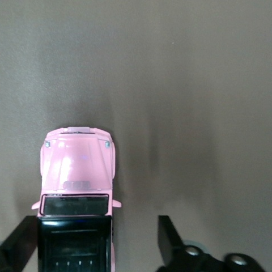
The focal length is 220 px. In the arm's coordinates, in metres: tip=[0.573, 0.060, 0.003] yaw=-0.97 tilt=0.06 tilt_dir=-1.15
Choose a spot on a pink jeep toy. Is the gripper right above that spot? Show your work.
Pink jeep toy: at (77, 170)
Going straight down, the gripper lands at: (97, 221)
Offset right in the image ≈ -0.011 m
Offset up in the image ≈ 0.044 m
Image right, in the arm's axes = (cos(yaw), sin(yaw)) = (cos(-0.97), sin(-0.97)) = (0.565, -0.825)
Image up, in the arm's axes = (-sin(yaw), cos(yaw)) = (0.825, 0.565)
Move = offset right * image right + offset up * image up = -0.011 * (0.565, -0.825) + 0.044 * (0.825, 0.565) = (0.030, 0.034) m
Target = tip + move = (0.573, 0.060) + (0.030, 0.034) = (0.603, 0.094) m
Length of the move = sqrt(0.030^2 + 0.034^2) = 0.045 m
Lined up (within 0.02 m)? 0.045 >= 0.02, so no
